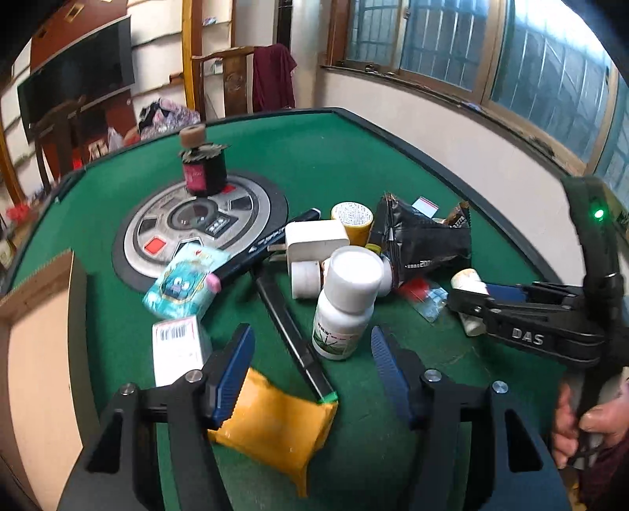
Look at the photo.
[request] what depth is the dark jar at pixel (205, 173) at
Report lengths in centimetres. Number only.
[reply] 25.7
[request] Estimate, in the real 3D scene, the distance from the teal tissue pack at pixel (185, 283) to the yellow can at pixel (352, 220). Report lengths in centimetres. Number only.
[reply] 15.1
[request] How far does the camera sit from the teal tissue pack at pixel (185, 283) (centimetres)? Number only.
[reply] 17.0
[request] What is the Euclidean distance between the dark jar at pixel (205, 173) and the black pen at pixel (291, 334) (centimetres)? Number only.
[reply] 21.8
